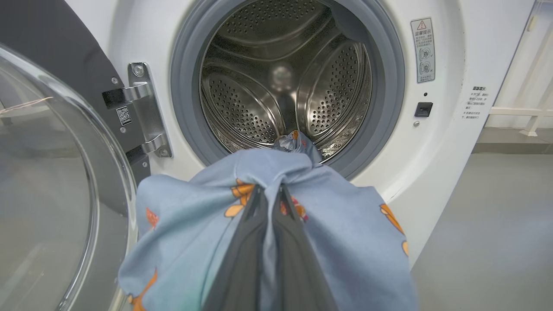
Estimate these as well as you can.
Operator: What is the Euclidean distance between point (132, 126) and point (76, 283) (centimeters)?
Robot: ~17.6 centimeters
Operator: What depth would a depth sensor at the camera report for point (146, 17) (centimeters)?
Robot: ~24.4 centimeters
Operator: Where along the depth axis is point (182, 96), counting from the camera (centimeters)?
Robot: ~29.2 centimeters
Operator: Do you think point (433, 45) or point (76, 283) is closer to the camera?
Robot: Point (76, 283)
